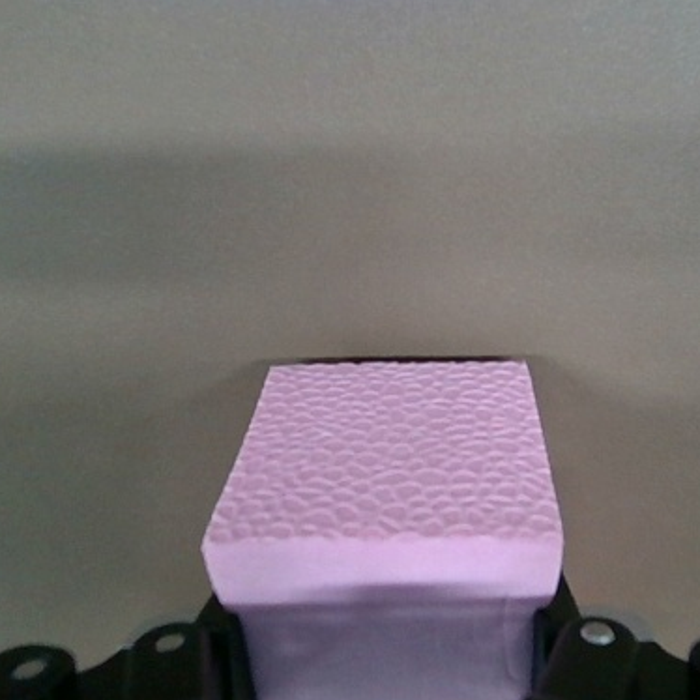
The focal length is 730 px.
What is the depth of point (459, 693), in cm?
12.8
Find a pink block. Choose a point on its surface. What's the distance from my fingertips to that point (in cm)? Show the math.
Where the fingertips would meet: pixel (400, 564), depth ≈ 16.4 cm
Pink block: pixel (382, 545), depth ≈ 11.6 cm
Ahead = object depth − fingertip depth = 11.6 − 16.4 = -4.8 cm
Right of the fingertips ≈ 0.0 cm
Down from the fingertips ≈ -2.0 cm
Distance = √(ahead² + right² + down²) = √((-4.8)² + 0.0² + (-2.0)²) = 5.2 cm
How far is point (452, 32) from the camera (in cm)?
15.5
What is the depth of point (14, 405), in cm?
18.7
